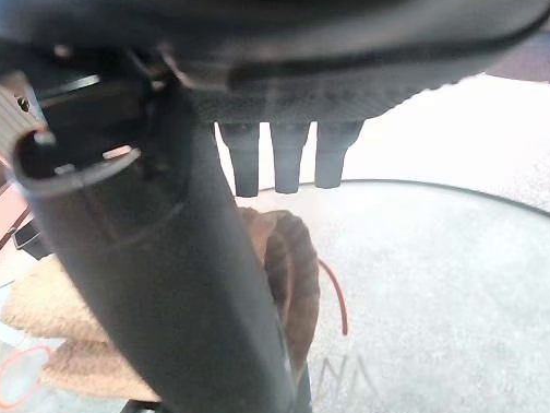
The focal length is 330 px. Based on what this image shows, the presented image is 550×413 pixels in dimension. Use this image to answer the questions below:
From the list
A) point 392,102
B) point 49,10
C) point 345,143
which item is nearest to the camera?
point 49,10

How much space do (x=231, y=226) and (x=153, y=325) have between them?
0.079 ft

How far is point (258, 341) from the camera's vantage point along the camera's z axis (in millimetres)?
74

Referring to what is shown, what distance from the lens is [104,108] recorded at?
2.03 inches

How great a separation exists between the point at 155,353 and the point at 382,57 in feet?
0.223

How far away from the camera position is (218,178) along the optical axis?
0.208ft

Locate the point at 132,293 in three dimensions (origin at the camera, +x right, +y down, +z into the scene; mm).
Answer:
(-26, 16, 58)

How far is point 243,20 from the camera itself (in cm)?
4.6

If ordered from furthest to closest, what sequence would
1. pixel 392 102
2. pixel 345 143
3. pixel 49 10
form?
1. pixel 345 143
2. pixel 392 102
3. pixel 49 10

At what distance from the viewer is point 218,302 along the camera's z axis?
2.55 inches

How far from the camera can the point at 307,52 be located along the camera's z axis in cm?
5.1

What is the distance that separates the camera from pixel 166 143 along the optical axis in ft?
0.174

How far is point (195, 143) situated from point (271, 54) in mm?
19

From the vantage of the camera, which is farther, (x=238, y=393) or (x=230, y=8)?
(x=238, y=393)

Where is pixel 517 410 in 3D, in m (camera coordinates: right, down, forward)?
(0.080, 0.067, 0.111)

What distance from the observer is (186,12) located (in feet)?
0.148

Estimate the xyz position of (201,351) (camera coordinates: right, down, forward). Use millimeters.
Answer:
(-15, 30, 67)

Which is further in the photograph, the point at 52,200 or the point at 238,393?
the point at 238,393

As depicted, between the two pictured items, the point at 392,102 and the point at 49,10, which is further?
the point at 392,102

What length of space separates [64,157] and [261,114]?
0.036 metres

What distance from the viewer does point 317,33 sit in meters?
0.048
